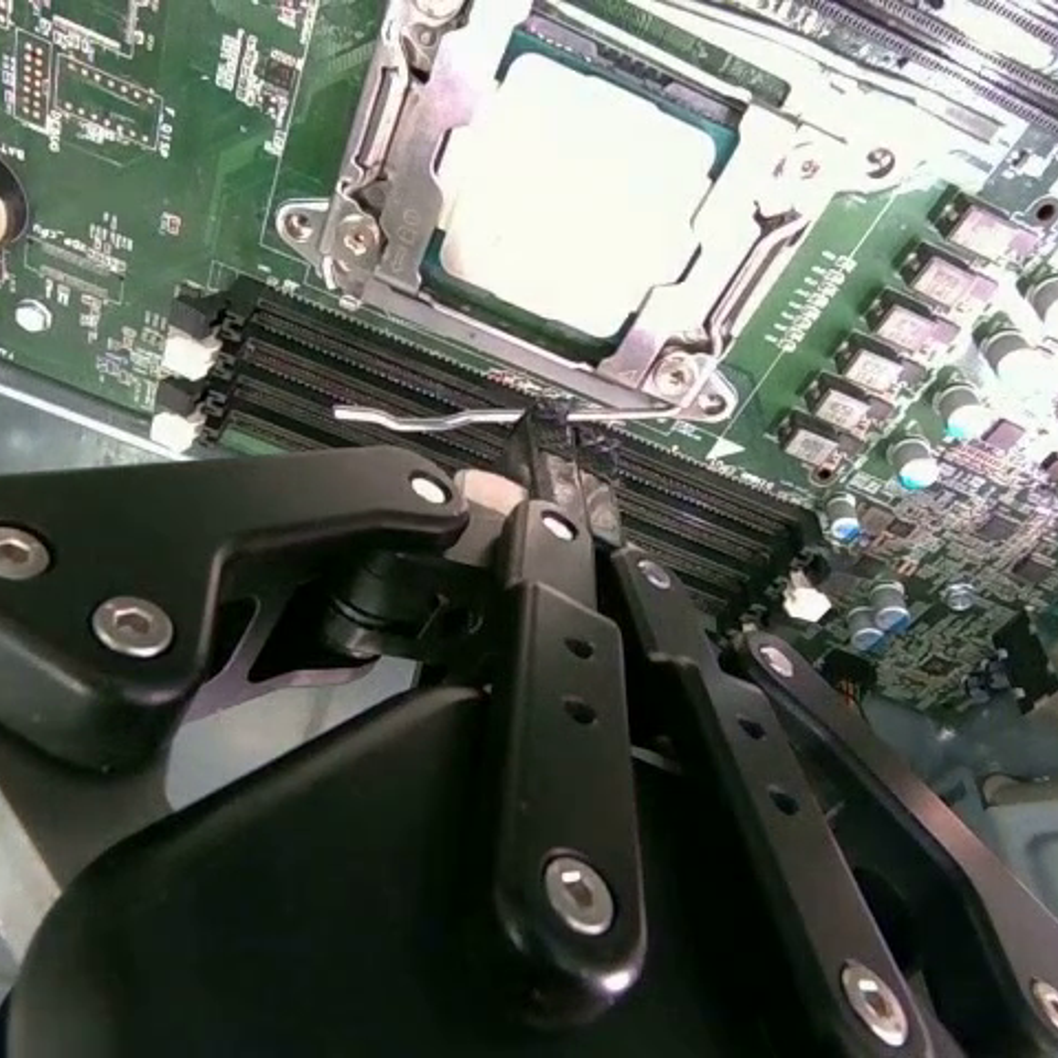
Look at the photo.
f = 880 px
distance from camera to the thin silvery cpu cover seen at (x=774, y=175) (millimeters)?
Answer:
153 millimeters.
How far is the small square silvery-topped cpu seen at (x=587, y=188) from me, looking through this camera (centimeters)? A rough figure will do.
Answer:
16 centimeters.
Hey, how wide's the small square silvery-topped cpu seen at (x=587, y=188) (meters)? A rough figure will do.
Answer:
0.05 meters.
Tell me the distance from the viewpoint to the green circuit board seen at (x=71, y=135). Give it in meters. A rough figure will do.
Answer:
0.17 meters.
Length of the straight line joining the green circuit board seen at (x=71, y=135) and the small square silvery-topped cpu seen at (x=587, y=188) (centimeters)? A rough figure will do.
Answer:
10 centimeters.
